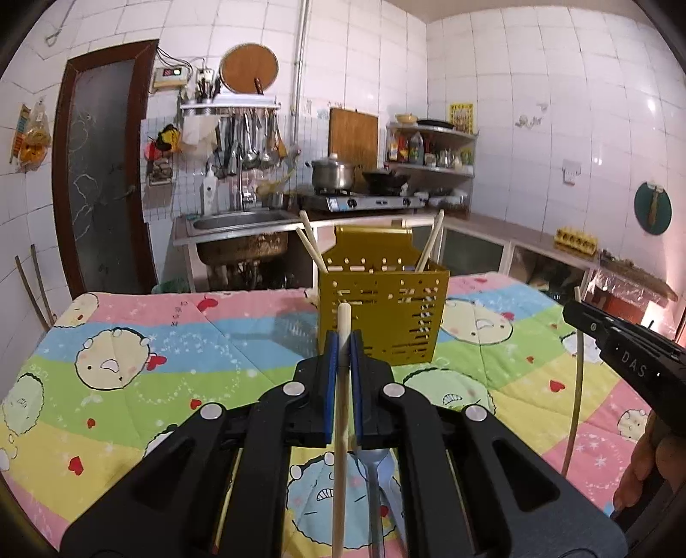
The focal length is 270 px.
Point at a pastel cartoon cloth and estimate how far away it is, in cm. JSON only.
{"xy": [160, 355], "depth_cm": 29.0}
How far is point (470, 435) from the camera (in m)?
0.052
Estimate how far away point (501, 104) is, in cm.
149.6
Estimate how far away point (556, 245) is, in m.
1.195
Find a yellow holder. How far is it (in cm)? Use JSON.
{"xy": [396, 303], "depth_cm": 29.5}
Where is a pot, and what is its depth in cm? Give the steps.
Pixel: (329, 173)
Opposite edges: (312, 171), (354, 171)
Size in the image = 354 - 312 = 42 px
Actual size: about 22.9 cm
Depth = focal length * actual size / size in the image = 270 * 22.9 / 42 = 147.2 cm
